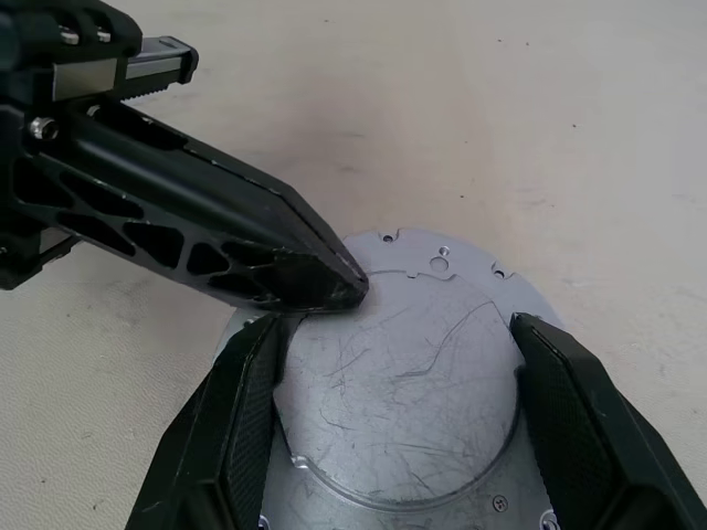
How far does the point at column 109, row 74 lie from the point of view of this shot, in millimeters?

93

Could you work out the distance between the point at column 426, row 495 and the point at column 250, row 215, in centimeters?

6.3

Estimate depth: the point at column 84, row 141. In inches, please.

3.2

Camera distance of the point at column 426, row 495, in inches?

3.2

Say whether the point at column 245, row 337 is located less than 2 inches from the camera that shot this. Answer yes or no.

No

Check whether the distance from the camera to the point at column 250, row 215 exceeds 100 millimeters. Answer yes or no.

No

